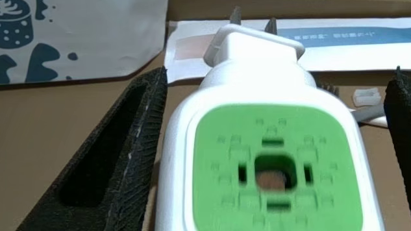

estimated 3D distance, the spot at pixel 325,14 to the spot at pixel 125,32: 11 centimeters
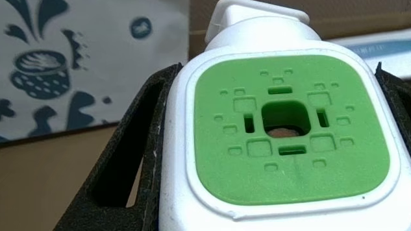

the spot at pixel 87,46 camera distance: 20 centimeters
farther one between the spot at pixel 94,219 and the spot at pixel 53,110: the spot at pixel 53,110
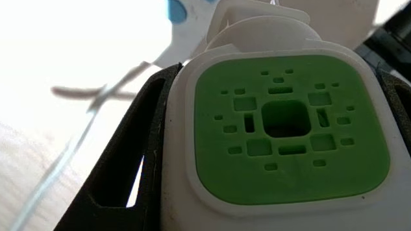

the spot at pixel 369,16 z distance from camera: 27 centimeters
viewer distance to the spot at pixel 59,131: 34 centimeters
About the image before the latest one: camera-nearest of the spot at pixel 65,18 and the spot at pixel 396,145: the spot at pixel 396,145
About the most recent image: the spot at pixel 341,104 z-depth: 8 centimeters
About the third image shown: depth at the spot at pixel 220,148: 8 centimeters
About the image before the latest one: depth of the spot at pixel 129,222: 8 centimeters
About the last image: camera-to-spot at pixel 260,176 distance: 7 centimeters
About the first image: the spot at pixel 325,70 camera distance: 20 centimeters
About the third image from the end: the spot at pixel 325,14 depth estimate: 23 centimeters
